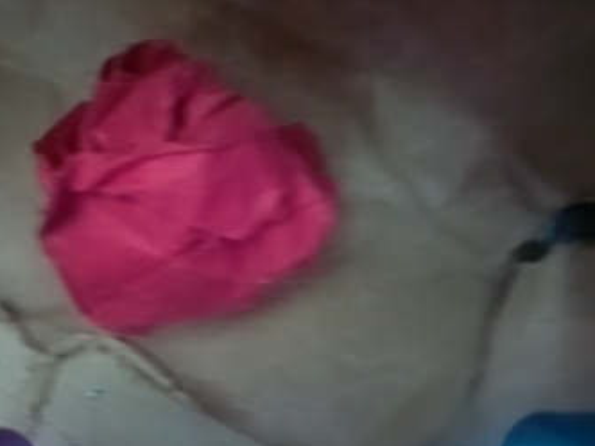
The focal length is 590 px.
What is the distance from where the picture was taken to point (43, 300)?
0.122 m

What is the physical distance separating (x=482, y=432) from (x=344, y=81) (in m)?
0.079

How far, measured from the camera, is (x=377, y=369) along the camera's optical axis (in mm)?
125

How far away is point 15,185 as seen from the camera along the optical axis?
4.93 inches

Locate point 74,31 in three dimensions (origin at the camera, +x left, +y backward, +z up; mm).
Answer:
(48, -125, 41)

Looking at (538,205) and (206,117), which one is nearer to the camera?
(206,117)

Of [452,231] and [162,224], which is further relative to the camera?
[452,231]

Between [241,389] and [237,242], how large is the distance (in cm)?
4.5

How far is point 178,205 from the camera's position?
3.34 inches

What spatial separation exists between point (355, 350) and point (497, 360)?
0.096 ft

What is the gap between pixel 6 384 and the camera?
4.82 inches

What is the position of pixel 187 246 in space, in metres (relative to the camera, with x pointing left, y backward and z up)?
(0.016, -0.088, -0.003)

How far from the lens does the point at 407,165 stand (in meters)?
0.127

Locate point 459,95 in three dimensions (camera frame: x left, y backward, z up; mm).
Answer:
(-31, -115, 24)

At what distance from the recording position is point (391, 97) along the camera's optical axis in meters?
0.122

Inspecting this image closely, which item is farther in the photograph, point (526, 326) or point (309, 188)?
point (526, 326)

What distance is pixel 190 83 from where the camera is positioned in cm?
9.2

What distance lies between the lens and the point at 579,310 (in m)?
0.115

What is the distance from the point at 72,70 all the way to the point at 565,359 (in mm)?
119

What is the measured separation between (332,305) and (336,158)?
0.105 feet

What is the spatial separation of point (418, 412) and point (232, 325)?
4.4 centimetres
